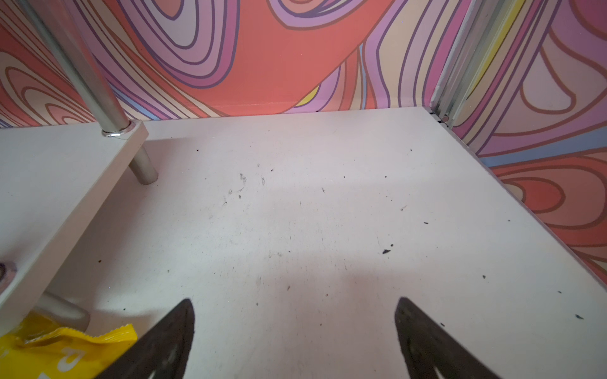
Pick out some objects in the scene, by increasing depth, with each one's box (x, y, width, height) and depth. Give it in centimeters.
1. metal pole: [17, 0, 141, 184]; 16.2 cm
2. white shelf: [49, 108, 558, 271]; 20.3 cm

